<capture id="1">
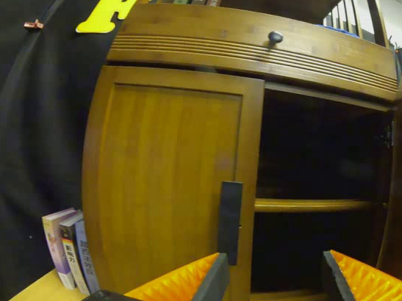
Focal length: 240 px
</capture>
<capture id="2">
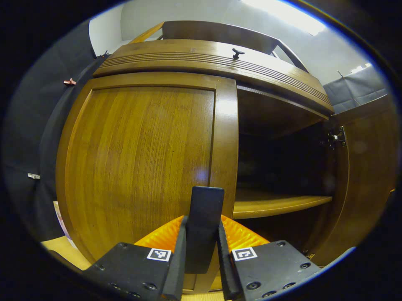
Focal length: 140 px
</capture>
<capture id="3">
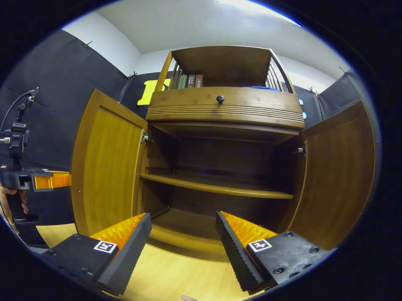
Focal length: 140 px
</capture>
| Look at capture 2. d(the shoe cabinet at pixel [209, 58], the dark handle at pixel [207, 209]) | 252 mm |
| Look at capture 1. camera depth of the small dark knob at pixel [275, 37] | 342 mm |
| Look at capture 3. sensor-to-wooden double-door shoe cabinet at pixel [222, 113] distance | 402 mm |
